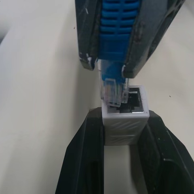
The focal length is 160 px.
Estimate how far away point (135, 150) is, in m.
0.092
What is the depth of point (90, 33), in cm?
5.2
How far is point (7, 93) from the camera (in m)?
0.126
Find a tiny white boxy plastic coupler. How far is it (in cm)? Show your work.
Pixel: (124, 121)
Endpoints: (102, 117), (149, 113)
Size in pixels = √((149 − 102)² + (117 − 113)²) = 47 px
Physical size ≈ 2.1 cm
Distance = focal length × physical size / size in pixels = 160 × 2.1 / 47 = 7.1 cm
